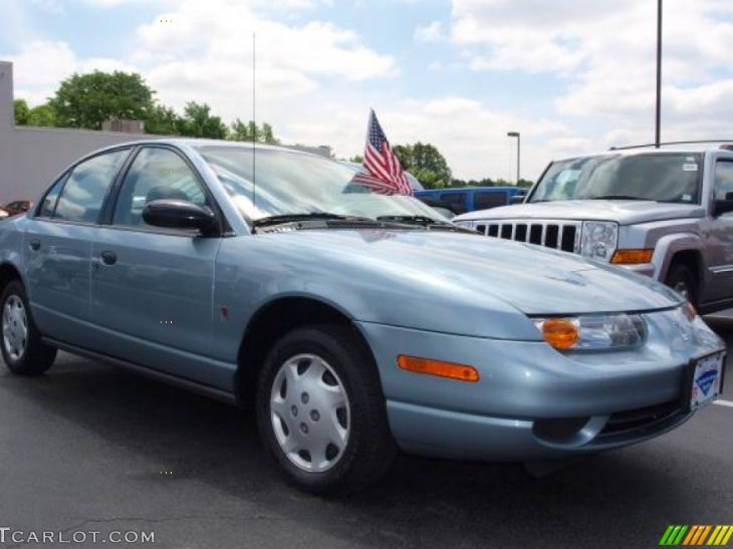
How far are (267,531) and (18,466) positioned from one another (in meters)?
1.42

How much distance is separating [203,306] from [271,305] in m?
0.46

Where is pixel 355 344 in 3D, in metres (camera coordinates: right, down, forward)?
(-0.04, 0.28, 3.17)

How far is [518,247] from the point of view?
3.92 m

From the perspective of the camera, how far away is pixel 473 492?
3500 millimetres

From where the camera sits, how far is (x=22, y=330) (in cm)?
533

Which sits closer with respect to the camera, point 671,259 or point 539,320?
point 539,320

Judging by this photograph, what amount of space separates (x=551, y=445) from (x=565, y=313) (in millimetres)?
483

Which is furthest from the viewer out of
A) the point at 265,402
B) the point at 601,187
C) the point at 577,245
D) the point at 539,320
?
the point at 601,187

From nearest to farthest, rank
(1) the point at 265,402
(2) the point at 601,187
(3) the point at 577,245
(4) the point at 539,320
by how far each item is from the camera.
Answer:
(4) the point at 539,320
(1) the point at 265,402
(3) the point at 577,245
(2) the point at 601,187

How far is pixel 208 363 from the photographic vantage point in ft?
12.2

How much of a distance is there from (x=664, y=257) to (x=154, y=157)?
12.9 ft

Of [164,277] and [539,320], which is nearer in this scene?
[539,320]

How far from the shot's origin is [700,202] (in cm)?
698

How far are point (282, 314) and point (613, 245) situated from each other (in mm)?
3416

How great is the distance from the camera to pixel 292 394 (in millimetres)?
3338

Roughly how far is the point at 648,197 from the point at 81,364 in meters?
5.02

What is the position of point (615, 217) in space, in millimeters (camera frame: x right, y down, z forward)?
(1917, -442, 6151)

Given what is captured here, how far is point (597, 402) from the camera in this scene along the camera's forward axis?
286 centimetres

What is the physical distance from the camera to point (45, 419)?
447 centimetres

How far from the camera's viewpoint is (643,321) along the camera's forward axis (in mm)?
3182

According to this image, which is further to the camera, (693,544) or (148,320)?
(148,320)

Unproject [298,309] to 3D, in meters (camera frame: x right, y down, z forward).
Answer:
(-0.29, 0.15, 3.46)
